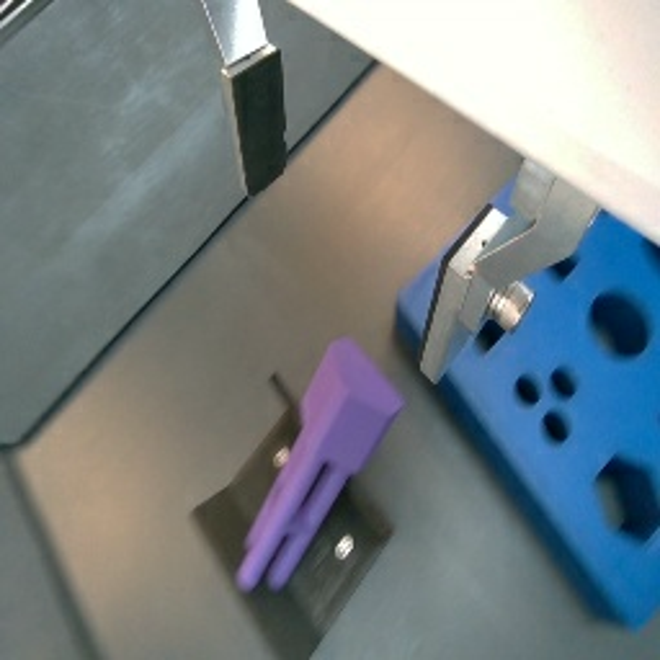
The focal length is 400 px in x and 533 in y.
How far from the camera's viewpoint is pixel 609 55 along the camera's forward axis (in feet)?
0.206

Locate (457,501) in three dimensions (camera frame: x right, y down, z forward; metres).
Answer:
(0.111, 0.106, 0.329)

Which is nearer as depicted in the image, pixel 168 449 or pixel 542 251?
pixel 542 251

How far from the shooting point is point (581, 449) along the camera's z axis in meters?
0.283

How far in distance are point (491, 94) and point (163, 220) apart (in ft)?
1.271

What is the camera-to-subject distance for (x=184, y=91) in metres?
0.400

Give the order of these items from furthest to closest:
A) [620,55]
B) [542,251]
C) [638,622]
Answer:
[638,622], [542,251], [620,55]

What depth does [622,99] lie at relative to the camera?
6.3 cm

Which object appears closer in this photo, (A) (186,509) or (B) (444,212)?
(A) (186,509)

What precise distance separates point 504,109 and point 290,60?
413mm

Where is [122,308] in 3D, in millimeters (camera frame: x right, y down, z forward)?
(-202, -16, 404)

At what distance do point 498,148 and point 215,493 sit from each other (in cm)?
38.5

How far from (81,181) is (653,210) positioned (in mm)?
430

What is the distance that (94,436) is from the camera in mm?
384

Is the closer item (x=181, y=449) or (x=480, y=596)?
(x=480, y=596)

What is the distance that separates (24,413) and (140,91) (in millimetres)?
259

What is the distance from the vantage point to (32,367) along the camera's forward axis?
1.251 ft

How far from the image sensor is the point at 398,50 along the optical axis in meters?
0.085

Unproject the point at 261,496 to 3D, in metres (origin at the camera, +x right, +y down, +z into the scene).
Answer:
(-0.052, 0.106, 0.342)

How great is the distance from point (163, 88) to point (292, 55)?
0.457ft

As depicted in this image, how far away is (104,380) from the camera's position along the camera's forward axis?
1.312 feet

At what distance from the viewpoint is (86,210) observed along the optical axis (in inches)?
14.99

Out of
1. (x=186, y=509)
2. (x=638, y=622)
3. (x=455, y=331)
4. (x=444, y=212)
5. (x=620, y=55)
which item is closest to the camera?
(x=620, y=55)
